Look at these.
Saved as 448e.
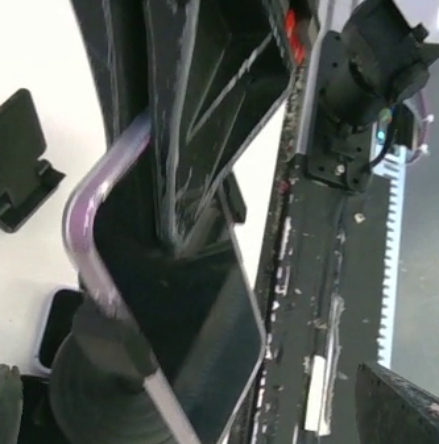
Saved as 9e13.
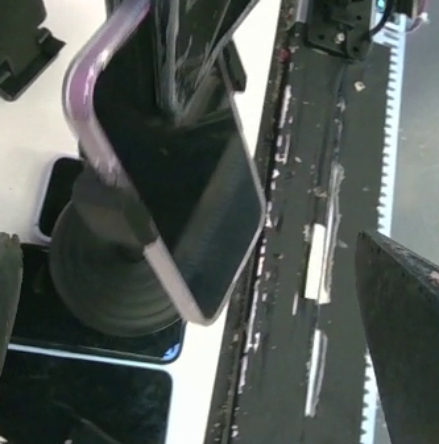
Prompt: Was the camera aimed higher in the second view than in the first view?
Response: No.

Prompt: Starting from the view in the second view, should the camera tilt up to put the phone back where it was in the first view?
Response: Yes.

